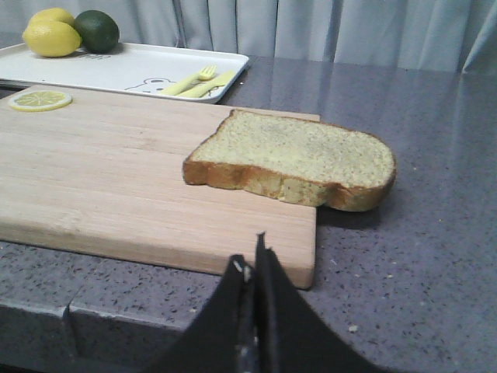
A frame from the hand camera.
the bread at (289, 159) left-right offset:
2.7 cm to the right.
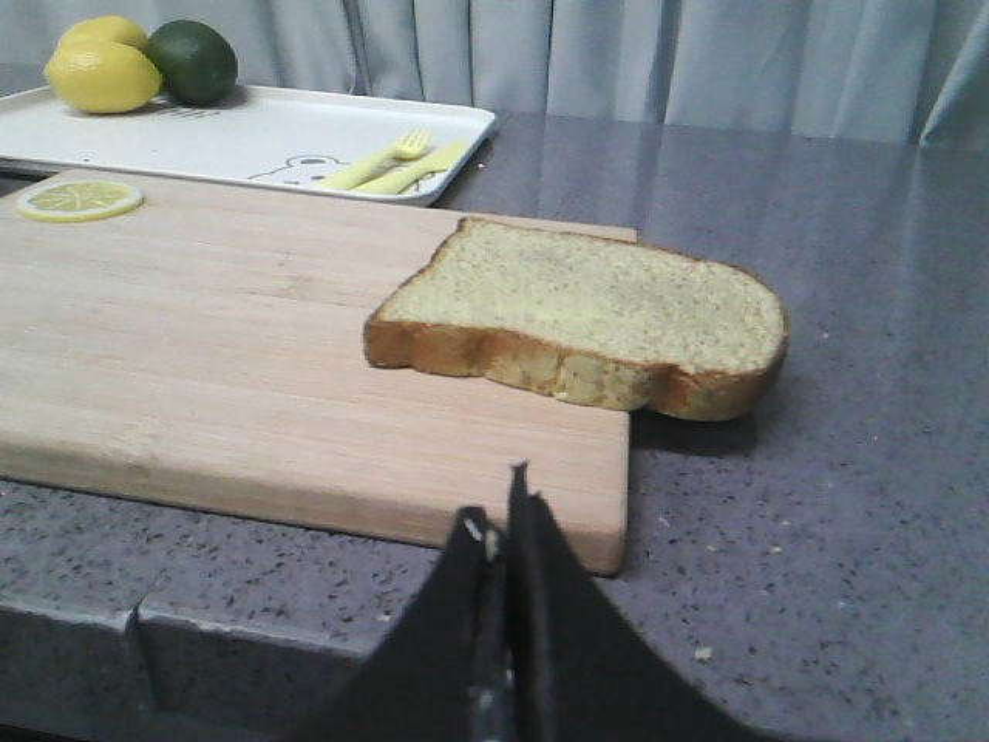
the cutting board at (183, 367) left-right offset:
11.0 cm to the left.
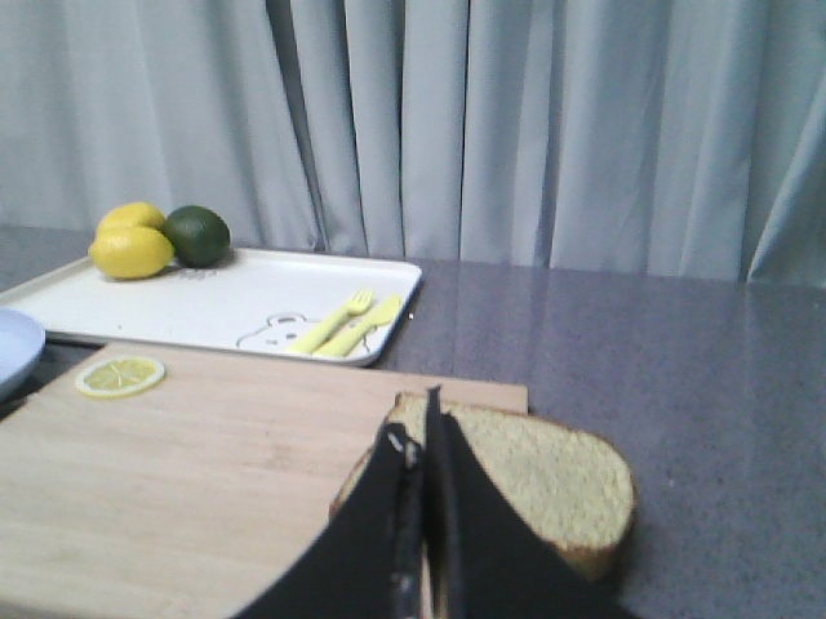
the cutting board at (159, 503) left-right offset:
13.3 cm to the left.
